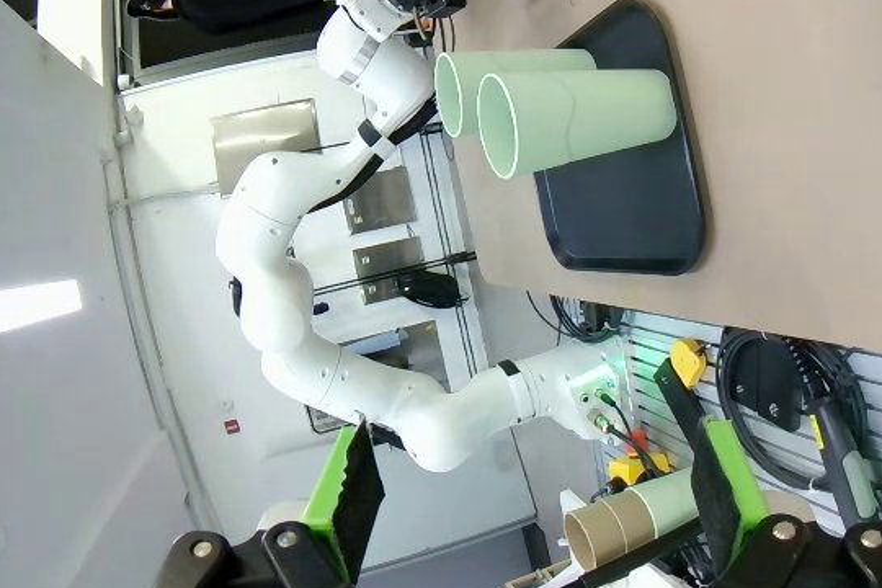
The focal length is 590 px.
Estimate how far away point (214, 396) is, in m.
3.853
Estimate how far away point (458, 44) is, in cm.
100.1
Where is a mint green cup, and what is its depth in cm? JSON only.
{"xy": [543, 121], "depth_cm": 43.8}
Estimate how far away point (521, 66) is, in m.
0.562
